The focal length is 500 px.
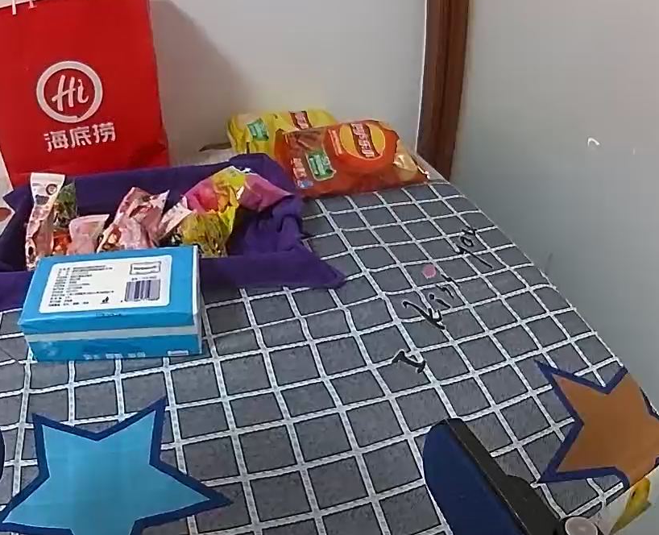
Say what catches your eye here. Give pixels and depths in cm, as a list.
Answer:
- orange chip bag [346, 155]: 63.7 cm
- yellow bag [270, 130]: 68.1 cm

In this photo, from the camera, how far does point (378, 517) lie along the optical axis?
1.036 ft

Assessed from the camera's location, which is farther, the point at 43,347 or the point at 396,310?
the point at 396,310

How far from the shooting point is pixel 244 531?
11.70 inches

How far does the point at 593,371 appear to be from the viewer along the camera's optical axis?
43.2cm

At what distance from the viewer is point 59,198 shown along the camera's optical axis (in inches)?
18.82

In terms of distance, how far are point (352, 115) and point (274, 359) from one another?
0.55m

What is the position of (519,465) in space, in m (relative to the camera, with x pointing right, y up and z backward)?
(0.156, -0.149, -0.349)

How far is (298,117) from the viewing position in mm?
712

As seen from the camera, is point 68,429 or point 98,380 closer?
point 68,429

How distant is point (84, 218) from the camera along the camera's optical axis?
1.561 feet

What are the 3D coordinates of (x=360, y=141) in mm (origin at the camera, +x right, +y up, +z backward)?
(45, 166, -650)

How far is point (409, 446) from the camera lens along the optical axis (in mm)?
359

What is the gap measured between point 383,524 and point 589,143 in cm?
52.6

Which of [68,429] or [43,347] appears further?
[43,347]

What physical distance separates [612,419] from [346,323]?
0.27 meters

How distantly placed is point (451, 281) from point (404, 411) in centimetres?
18.2

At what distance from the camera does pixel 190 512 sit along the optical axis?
11.80 inches
